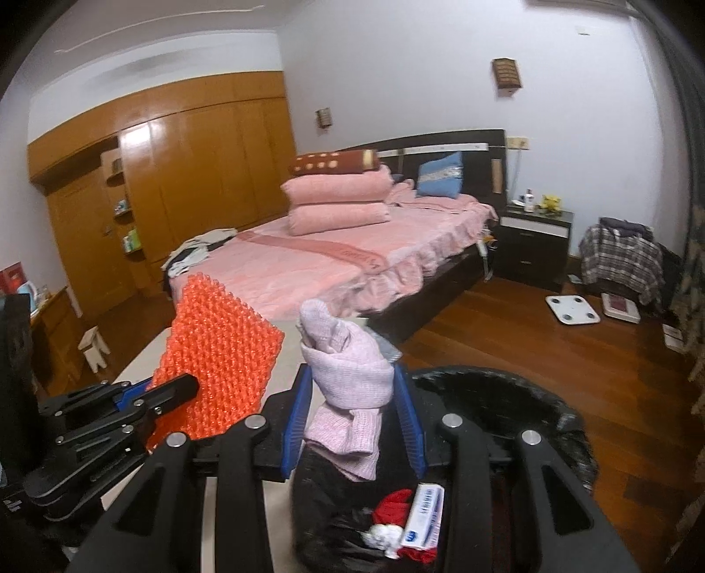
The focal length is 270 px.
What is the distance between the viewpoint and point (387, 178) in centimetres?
138.3

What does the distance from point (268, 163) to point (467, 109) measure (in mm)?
2610

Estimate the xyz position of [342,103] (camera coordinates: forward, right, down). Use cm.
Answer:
(243.6, -11.7, -219.5)

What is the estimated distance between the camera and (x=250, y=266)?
3.878ft

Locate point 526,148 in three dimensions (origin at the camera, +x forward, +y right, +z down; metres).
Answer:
(1.396, 1.232, -1.076)

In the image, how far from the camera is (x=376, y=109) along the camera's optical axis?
2.177m

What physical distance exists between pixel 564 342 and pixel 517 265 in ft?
2.230

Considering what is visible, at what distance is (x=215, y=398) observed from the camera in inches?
6.67

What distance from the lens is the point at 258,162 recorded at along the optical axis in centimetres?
308.4

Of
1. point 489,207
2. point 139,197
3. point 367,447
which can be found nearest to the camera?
point 367,447

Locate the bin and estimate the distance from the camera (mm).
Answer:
(520,396), 300 mm

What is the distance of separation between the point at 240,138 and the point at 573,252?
3724 mm

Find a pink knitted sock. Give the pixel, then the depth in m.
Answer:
(347,375), 0.108 m

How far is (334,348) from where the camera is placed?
0.115 metres

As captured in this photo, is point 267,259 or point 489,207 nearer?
point 267,259

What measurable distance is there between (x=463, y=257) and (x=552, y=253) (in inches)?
23.60

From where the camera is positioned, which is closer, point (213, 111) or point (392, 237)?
point (392, 237)

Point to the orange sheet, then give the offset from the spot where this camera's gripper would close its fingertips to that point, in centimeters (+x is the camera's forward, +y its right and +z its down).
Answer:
[216,352], offset (5.6, -10.4, 0.3)

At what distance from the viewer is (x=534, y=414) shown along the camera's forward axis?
0.275m

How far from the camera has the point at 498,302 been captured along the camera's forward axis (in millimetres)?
1416

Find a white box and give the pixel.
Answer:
(422,511)
